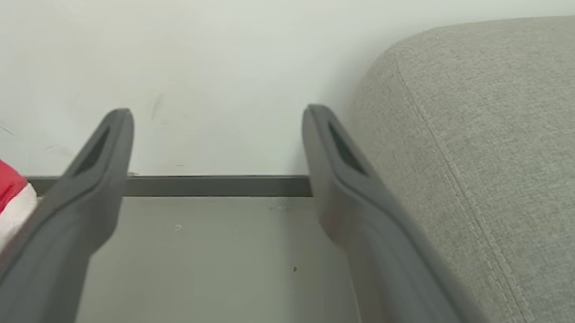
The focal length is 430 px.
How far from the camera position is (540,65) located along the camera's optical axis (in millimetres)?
363

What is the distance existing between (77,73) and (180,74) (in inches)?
5.62

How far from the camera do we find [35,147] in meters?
0.62

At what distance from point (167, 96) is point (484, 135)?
0.39 meters

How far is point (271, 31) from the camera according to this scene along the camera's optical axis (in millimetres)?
507

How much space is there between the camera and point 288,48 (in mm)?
527

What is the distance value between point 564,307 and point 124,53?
1.570 ft

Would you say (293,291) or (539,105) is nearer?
(539,105)

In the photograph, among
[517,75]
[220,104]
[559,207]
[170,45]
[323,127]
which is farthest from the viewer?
[220,104]

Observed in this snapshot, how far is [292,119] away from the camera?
0.61 meters

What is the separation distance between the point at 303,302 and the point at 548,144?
0.40 m

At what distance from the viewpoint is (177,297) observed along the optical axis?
0.60 metres

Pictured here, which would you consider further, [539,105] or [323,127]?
[539,105]

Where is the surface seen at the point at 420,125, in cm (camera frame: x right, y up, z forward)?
(10.2, 2.9, 35.8)

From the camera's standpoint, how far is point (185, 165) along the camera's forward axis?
66.7cm

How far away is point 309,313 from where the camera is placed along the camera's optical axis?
607 millimetres

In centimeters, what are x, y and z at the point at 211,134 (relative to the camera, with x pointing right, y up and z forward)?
(-10.9, 3.9, 62.4)

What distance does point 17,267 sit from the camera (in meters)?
0.06

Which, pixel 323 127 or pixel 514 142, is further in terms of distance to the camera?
pixel 514 142

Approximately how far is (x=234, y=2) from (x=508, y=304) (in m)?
0.38

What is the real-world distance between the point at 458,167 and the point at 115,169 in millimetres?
273

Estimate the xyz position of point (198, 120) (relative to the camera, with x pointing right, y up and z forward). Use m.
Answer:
(-0.125, 0.058, 0.602)

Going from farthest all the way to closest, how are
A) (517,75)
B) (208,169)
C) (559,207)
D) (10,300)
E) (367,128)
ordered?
(208,169) → (367,128) → (517,75) → (559,207) → (10,300)
